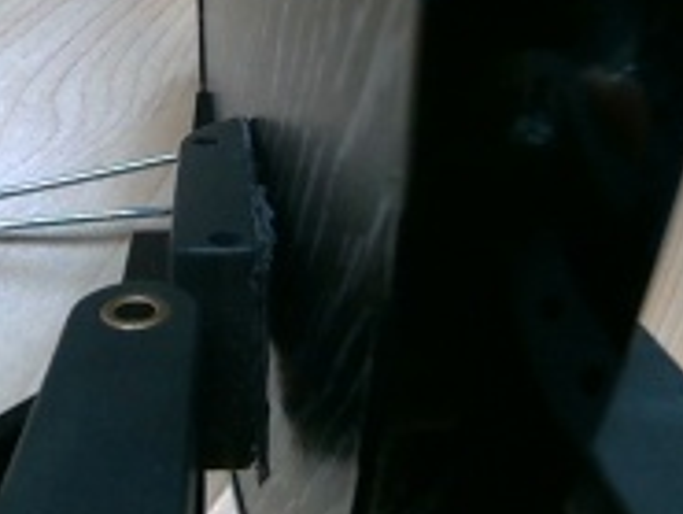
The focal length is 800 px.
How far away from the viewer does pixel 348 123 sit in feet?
0.221

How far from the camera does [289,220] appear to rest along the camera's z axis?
0.091 meters

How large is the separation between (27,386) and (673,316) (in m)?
0.186

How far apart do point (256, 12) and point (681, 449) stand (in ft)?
0.247

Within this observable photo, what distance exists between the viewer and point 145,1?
24.3 centimetres

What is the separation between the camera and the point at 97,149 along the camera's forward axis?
210 mm

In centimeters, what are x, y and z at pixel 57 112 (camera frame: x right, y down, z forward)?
(-7.8, -4.0, 21.1)

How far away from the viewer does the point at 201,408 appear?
0.071 metres

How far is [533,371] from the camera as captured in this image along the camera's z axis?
0.065 meters

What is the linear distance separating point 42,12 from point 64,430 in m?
0.199

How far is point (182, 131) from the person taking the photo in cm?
22.4

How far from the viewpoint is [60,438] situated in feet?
0.198

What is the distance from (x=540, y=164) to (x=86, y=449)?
1.53 inches

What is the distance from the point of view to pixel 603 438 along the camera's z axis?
0.218ft

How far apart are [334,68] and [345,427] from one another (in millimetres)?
32

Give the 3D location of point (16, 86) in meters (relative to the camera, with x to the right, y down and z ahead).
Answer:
(-0.090, -0.047, 0.211)

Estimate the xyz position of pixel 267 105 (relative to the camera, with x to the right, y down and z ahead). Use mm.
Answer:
(-10, -20, 102)

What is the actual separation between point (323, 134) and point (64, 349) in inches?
1.23
